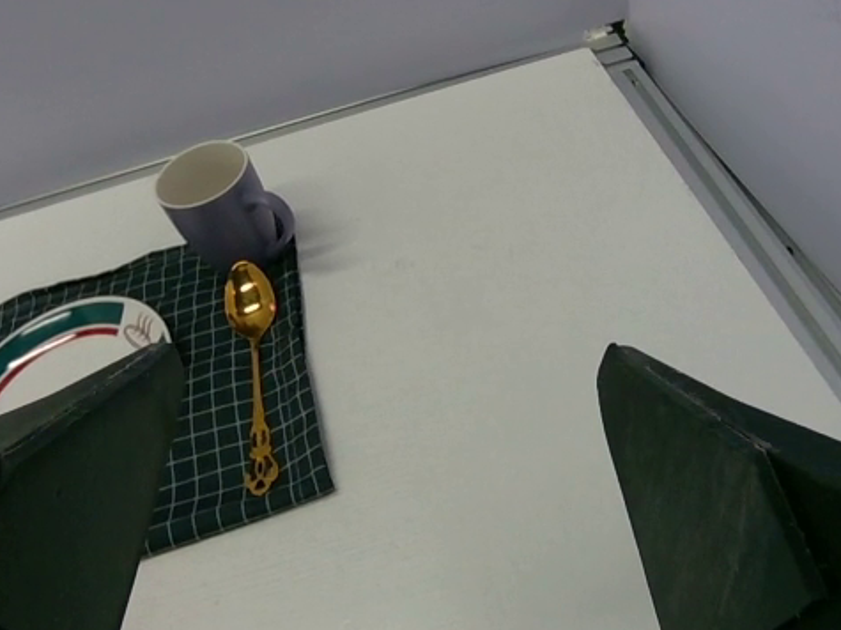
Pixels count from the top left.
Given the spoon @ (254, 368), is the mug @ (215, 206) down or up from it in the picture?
Up.
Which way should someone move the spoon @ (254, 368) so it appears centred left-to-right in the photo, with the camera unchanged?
Right.
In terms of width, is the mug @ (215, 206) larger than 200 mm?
No.
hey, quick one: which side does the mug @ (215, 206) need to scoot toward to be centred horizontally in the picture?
Right.
